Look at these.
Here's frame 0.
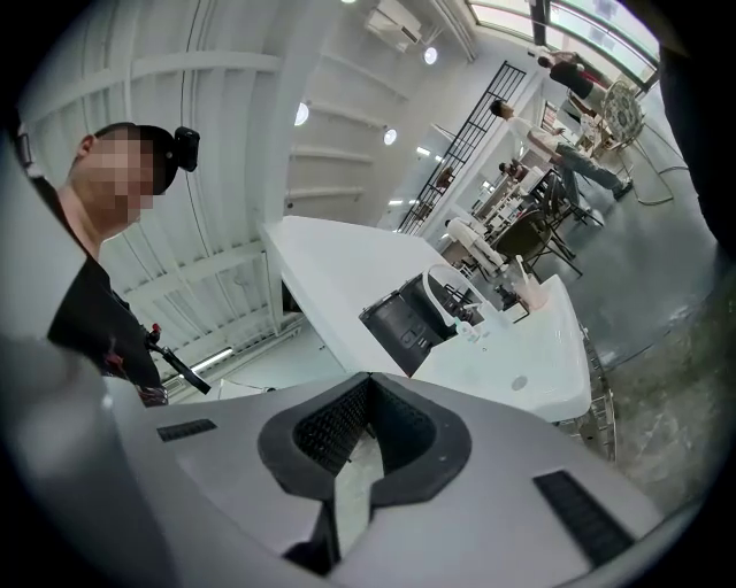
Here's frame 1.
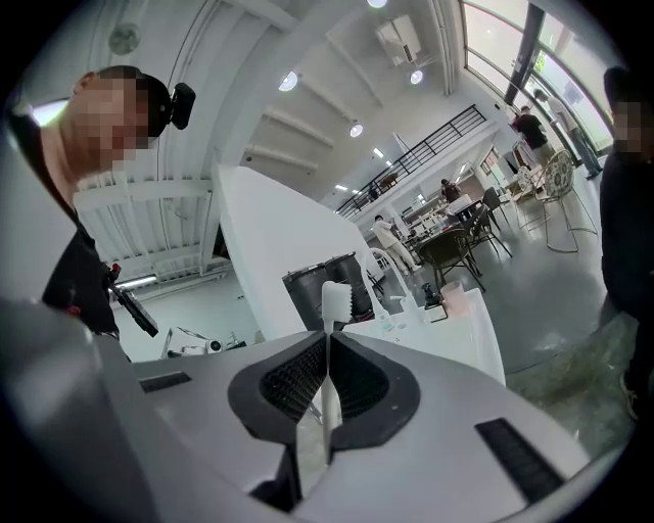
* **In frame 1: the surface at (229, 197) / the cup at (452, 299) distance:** 1.7 m
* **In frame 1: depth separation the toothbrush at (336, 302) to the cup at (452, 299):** 0.3 m
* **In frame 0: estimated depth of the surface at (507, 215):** 3.8 m
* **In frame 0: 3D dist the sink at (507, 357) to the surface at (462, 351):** 0.2 m
